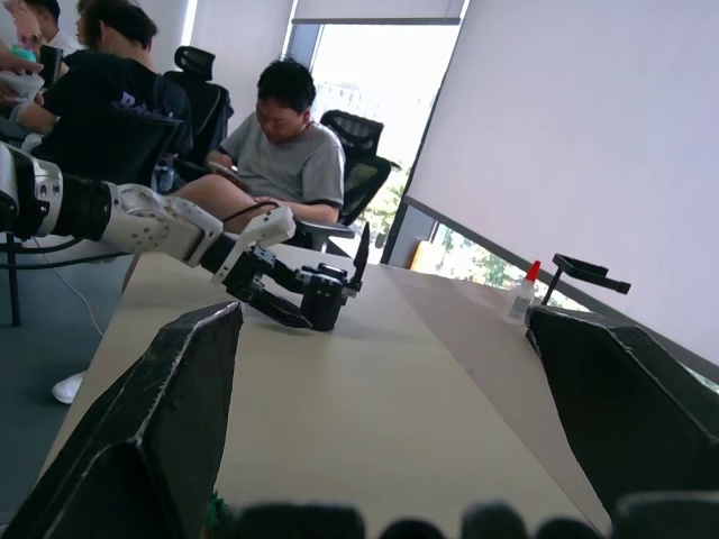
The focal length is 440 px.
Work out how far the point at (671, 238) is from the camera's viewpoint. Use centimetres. 89.0 cm
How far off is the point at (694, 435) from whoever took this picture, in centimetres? 6.0 cm
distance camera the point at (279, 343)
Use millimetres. 464 mm
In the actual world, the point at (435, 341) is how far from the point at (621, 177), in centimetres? 70.1 cm
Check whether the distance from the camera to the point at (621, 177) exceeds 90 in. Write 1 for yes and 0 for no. 0
